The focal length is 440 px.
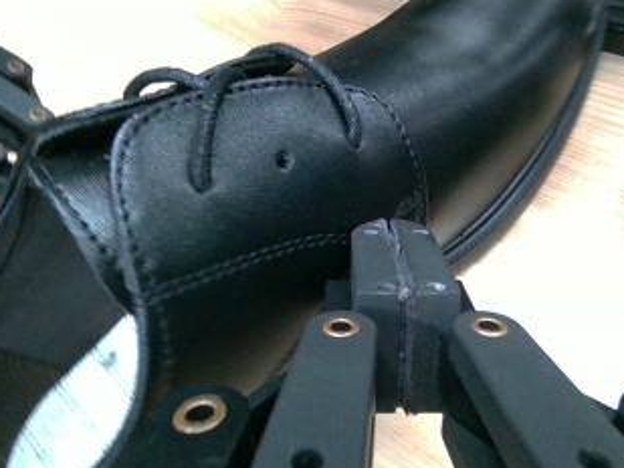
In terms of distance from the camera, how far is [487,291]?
0.153 metres

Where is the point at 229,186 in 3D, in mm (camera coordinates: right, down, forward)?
(-15, -9, 80)

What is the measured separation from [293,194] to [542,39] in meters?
0.117

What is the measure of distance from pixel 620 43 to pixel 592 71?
23mm

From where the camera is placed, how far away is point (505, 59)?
0.135 meters

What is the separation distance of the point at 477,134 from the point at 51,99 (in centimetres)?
29.0

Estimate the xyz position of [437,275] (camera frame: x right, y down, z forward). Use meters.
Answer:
(0.023, 0.008, 0.079)

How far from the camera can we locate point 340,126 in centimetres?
9.1

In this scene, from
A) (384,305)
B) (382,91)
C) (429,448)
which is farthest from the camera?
(429,448)

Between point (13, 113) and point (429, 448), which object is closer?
point (429, 448)

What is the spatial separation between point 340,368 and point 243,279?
0.029 metres

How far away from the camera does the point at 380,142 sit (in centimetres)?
9.5

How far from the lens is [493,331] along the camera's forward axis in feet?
0.222

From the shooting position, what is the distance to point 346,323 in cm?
7.2

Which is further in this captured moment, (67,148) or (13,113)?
(13,113)

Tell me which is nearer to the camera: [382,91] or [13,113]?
[382,91]

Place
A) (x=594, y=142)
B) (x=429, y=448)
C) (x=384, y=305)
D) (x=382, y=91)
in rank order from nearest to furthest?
(x=384, y=305)
(x=382, y=91)
(x=429, y=448)
(x=594, y=142)

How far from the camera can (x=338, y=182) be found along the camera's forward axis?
0.297 feet

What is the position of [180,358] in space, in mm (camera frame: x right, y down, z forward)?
(-23, 22, 80)

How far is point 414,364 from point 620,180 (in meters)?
0.128

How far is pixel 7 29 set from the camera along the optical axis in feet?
1.196

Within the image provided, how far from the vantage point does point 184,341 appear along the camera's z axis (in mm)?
79
